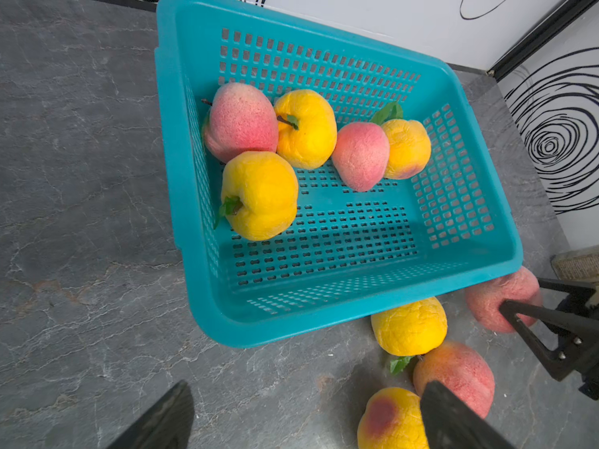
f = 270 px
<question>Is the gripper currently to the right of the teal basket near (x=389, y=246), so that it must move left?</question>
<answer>Nope.</answer>
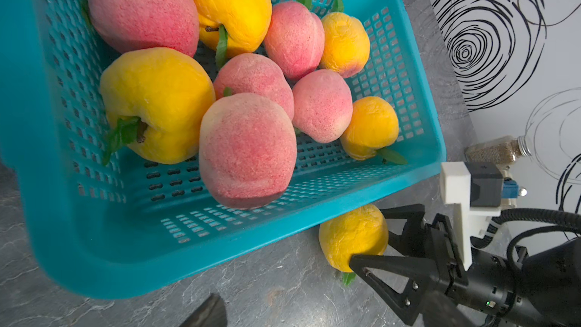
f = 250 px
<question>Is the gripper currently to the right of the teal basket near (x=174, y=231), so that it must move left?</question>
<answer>Yep.</answer>
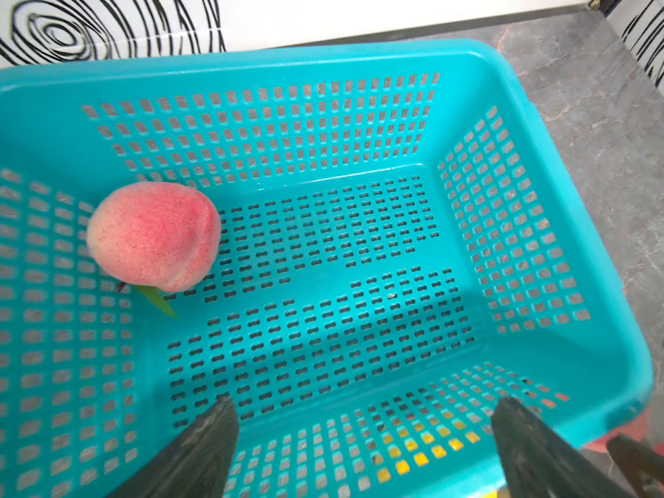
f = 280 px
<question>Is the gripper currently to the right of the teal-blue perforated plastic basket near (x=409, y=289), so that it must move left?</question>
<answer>Nope.</answer>
